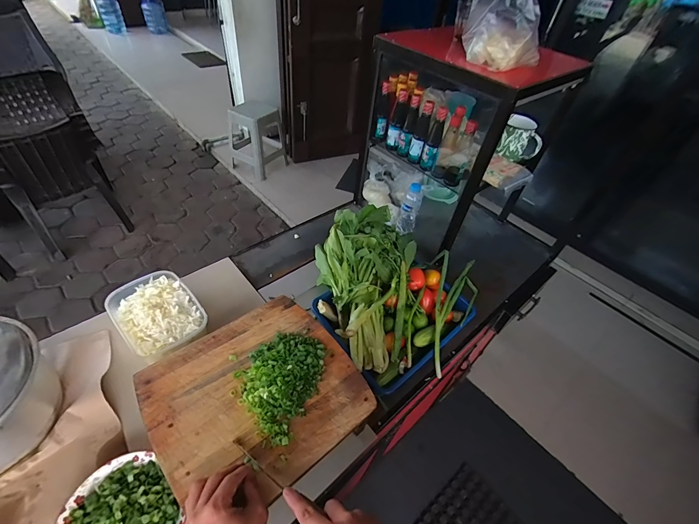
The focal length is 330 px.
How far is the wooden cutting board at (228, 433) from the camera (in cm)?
52.0
